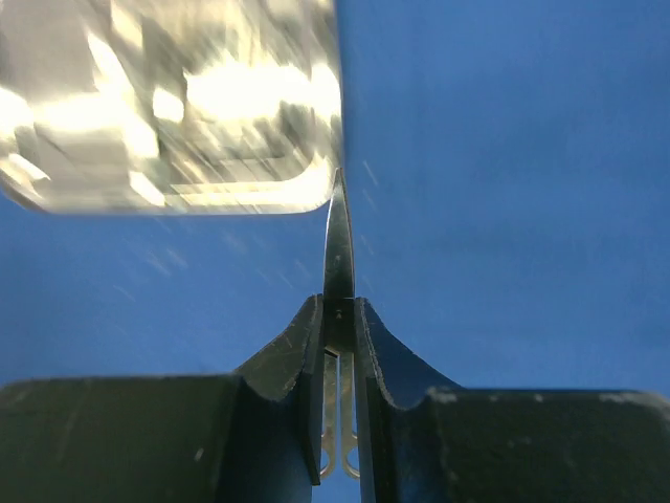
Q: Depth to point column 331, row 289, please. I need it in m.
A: 0.137
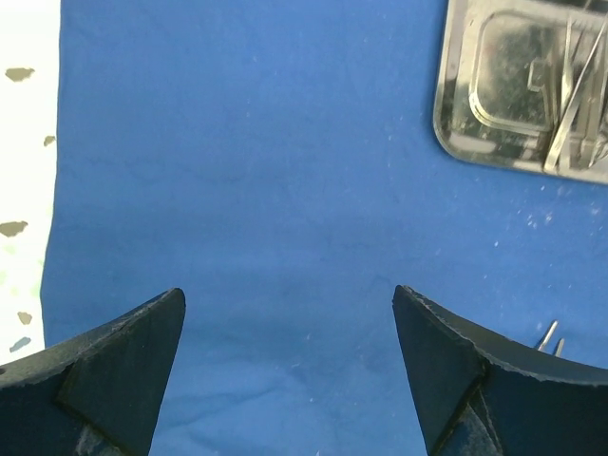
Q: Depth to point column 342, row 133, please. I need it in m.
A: 0.285
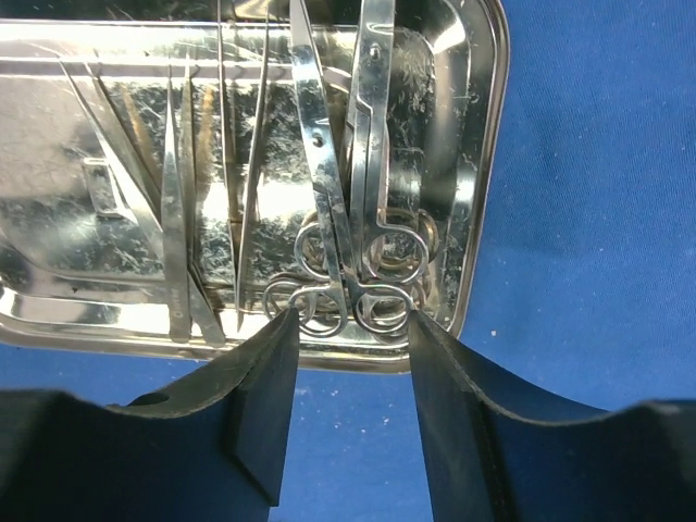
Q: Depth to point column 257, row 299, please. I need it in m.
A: 0.194
